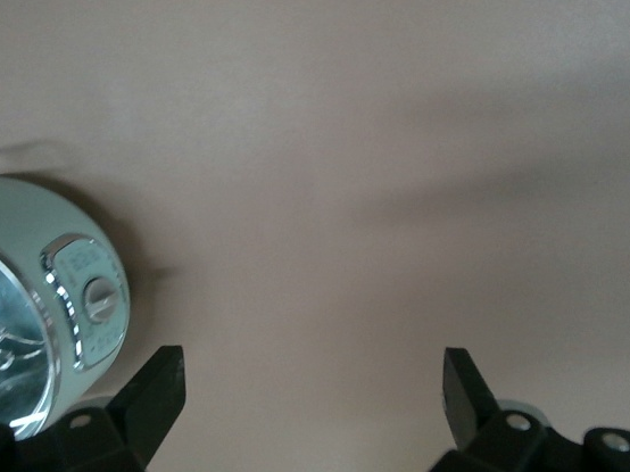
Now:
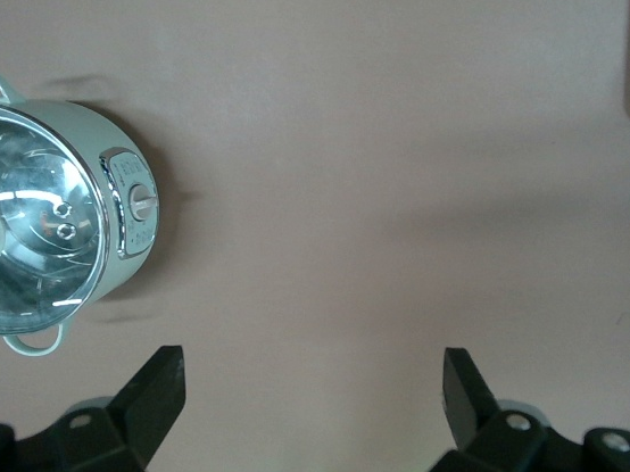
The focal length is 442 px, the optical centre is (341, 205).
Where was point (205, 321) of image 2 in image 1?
[195, 412]
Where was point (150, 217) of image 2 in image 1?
[115, 314]
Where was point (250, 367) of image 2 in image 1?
[253, 460]
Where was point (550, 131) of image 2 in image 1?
[591, 169]
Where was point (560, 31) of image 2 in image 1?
[596, 48]
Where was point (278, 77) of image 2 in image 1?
[257, 128]
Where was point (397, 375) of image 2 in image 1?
[424, 459]
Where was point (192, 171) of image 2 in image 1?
[165, 244]
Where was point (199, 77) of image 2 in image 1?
[163, 135]
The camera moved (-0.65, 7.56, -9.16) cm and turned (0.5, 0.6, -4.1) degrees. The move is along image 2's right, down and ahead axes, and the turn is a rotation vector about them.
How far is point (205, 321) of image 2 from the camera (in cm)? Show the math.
Same point in image 1: (195, 412)
Lens distortion: small
With the camera's turn undone = (195, 412) rotated by (-0.5, -0.6, 4.1) degrees = (175, 406)
Parallax in y = 406 − 321 = 85 px
Pixels from centre = 406 − 205 = 201 px
Depth = (focal length × move down − pixels from centre × move ahead) ÷ parallax = (442 × 7.56 − 201 × (-9.16)) ÷ 85 = (3341.52 − (-1841.16)) ÷ 85 = 5182.68 ÷ 85 = 61.0 cm
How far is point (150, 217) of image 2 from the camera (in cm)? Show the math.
Same point in image 1: (115, 314)
Lens distortion: small
With the camera's turn undone = (115, 314) rotated by (-0.5, -0.6, 4.1) degrees = (101, 302)
Parallax in y = 302 − 217 = 85 px
Pixels from centre = 302 − 205 = 97 px
Depth = (focal length × move down − pixels from centre × move ahead) ÷ parallax = (442 × 7.56 − 97 × (-9.16)) ÷ 85 = (3341.52 − (-888.52)) ÷ 85 = 4230.04 ÷ 85 = 49.8 cm
